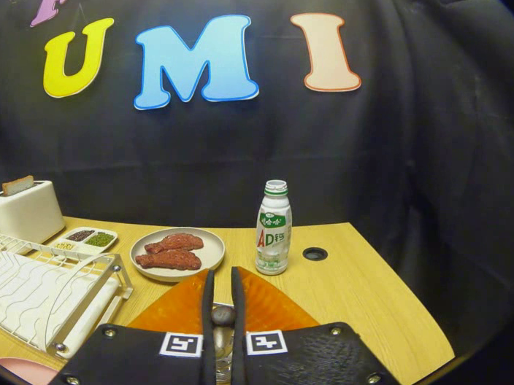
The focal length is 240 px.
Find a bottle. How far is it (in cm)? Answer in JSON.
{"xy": [274, 228], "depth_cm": 37.3}
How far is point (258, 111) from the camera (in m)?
0.58
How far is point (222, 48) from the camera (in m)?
0.55
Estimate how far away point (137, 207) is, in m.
0.67
